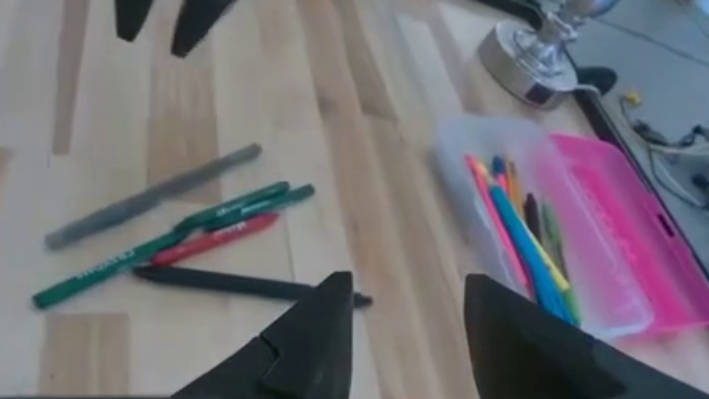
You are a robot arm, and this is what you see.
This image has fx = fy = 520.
Who's closer to the camera, the spot at [5, 5] or the spot at [697, 53]?
The spot at [5, 5] is in front.
What is the depth separation between the spot at [439, 18] and the spot at [668, 112], the farther of the two in centimetres?
Approximately 277 centimetres.
what is distance between the spot at [5, 5] and the spot at [697, 53]
Report lengths in centimetres.
Approximately 525 centimetres.
The spot at [546, 263] is how far from the camera in centimetres?
Somewhere near 41 centimetres.
How far back from the lens is the spot at [244, 336] in centimetres?
I'd estimate 29 centimetres.
Depth estimate for the spot at [64, 7], please. Report lengths in centimetres.
Maybe 38 centimetres.
How much distance lies between the spot at [546, 263] and the spot at [439, 18], point to point in centimetres?
My estimate is 37 centimetres.
